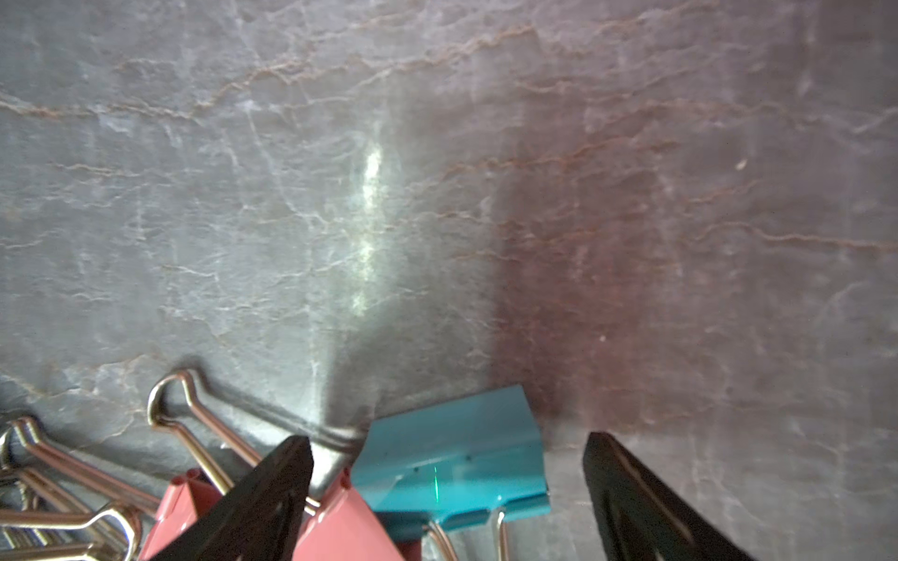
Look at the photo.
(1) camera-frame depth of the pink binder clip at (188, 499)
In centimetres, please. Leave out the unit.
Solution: 9.9
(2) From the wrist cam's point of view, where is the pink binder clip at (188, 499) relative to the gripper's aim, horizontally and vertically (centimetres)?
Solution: left: 8.1 and down: 1.5
